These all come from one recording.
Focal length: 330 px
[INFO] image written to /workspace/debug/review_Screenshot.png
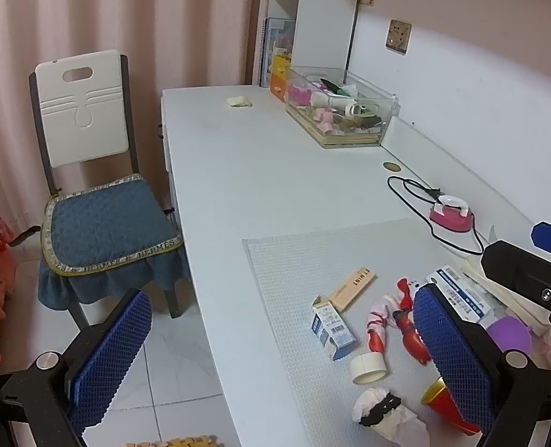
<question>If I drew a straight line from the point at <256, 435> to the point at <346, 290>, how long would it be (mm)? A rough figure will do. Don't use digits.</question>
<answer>two hundred thirty-two millimetres</answer>
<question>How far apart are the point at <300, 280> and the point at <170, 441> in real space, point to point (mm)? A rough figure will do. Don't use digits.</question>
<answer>seven hundred forty-five millimetres</answer>
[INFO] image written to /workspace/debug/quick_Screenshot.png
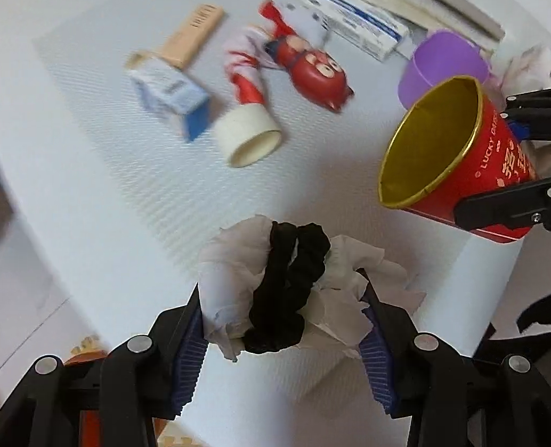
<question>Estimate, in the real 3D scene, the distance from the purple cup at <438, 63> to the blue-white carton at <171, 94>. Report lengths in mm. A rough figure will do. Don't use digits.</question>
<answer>two hundred thirty millimetres</answer>
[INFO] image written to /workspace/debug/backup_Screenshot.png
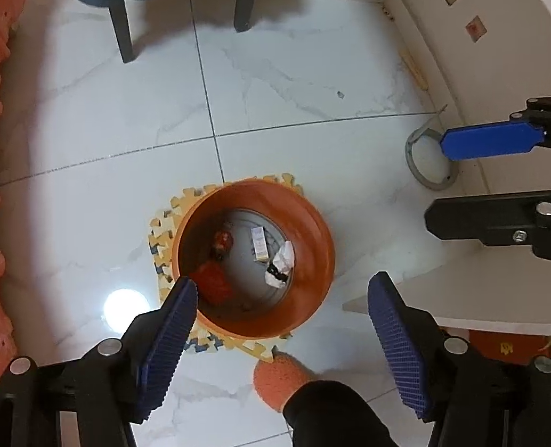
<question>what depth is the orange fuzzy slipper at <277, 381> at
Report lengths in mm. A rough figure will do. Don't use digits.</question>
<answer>six hundred seventy-one millimetres</answer>
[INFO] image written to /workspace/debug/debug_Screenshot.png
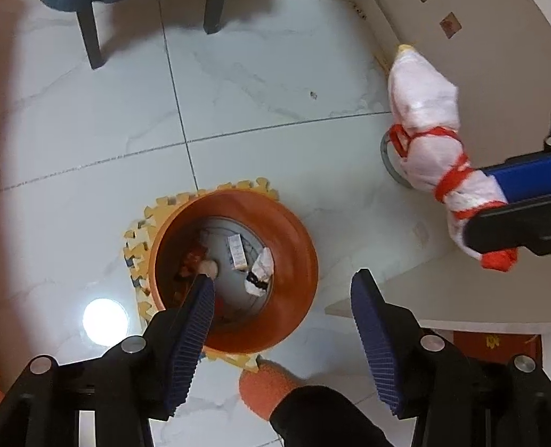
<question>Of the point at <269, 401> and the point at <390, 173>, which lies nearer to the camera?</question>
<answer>the point at <269, 401></answer>
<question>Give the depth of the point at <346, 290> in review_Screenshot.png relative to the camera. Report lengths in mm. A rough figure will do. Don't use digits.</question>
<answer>four hundred forty-four millimetres</answer>
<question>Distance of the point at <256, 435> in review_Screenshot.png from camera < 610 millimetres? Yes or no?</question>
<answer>yes</answer>
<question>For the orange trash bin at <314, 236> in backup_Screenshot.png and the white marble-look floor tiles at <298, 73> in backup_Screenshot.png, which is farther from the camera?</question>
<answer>the white marble-look floor tiles</answer>
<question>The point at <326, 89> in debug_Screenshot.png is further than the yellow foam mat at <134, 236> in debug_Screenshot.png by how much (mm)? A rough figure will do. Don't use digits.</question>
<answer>two hundred forty millimetres</answer>
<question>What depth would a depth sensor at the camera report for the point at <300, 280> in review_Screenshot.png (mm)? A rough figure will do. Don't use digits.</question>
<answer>four hundred seventy-two millimetres</answer>
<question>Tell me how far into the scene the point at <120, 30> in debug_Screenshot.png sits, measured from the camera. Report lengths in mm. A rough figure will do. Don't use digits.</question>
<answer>seven hundred sixty-two millimetres</answer>
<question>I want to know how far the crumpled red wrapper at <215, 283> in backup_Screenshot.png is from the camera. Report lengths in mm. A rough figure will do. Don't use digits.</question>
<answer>six hundred thirteen millimetres</answer>
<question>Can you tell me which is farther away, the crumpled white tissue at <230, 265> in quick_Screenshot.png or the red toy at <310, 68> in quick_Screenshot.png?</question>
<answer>the red toy</answer>
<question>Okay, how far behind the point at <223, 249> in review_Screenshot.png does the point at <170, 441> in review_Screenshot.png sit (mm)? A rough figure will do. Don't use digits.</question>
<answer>two hundred eighty-three millimetres</answer>
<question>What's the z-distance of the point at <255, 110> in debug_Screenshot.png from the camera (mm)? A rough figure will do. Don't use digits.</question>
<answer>eight hundred thirty-five millimetres</answer>
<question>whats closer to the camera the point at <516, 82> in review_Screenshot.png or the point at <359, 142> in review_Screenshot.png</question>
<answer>the point at <516, 82> in review_Screenshot.png</answer>
